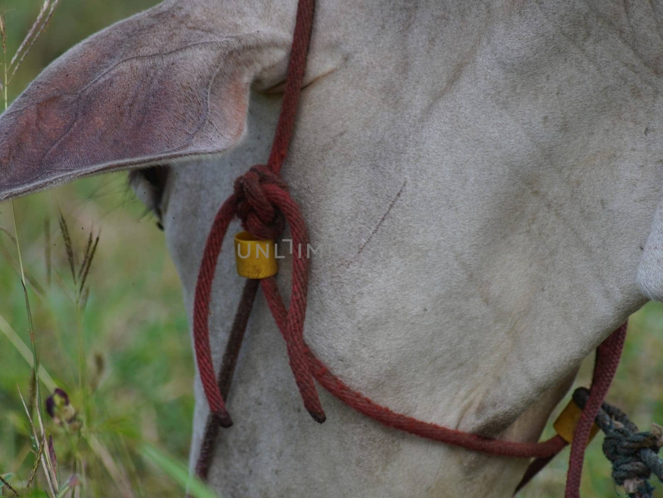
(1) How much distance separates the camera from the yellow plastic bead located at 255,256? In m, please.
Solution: 0.714 m
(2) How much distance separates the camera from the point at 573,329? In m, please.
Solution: 0.702 m
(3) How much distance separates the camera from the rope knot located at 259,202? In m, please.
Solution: 0.694 m
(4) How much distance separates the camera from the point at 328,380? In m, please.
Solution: 0.703 m
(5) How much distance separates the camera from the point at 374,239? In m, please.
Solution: 0.694 m
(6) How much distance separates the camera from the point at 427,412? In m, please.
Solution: 0.717 m
